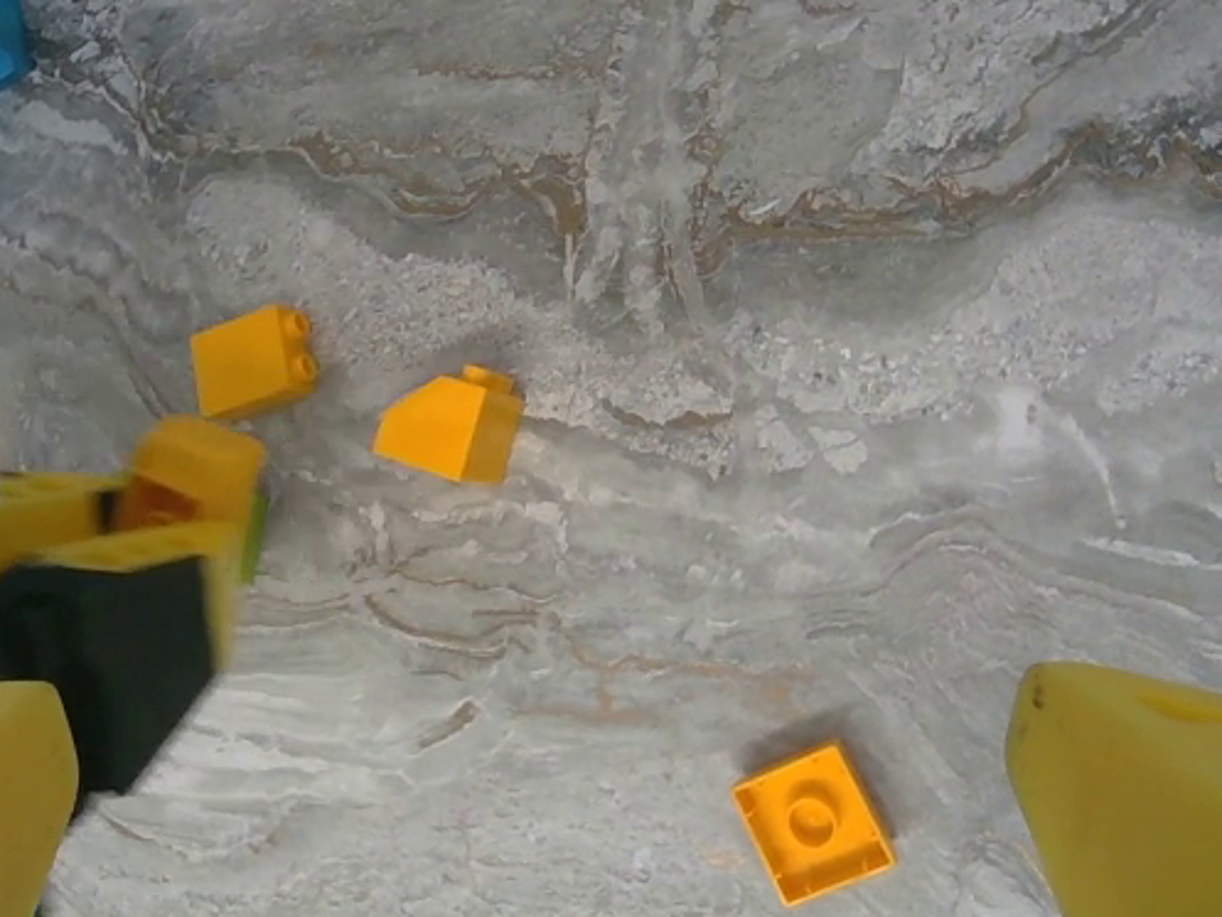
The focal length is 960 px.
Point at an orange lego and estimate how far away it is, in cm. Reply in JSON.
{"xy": [812, 822], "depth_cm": 25.1}
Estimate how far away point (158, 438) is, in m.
0.277
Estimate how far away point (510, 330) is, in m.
0.318
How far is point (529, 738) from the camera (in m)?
0.292
